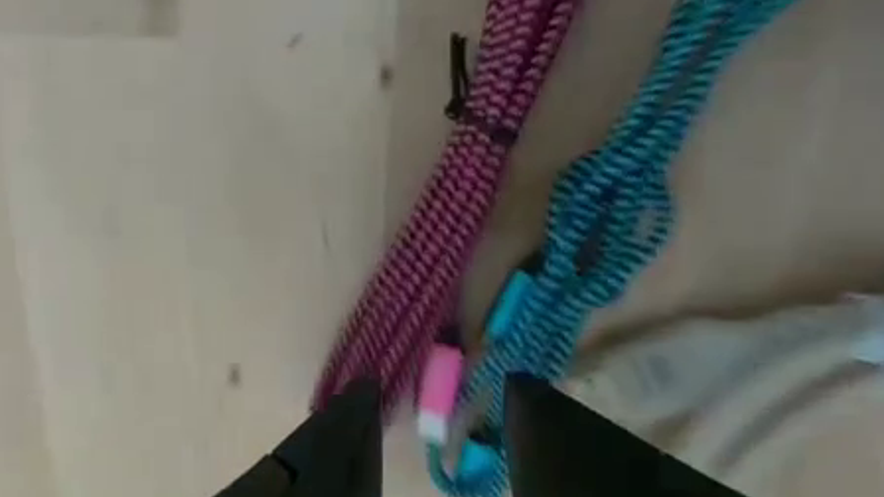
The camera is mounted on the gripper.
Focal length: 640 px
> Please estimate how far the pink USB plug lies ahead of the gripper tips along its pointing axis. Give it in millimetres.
44
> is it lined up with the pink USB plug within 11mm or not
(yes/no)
no
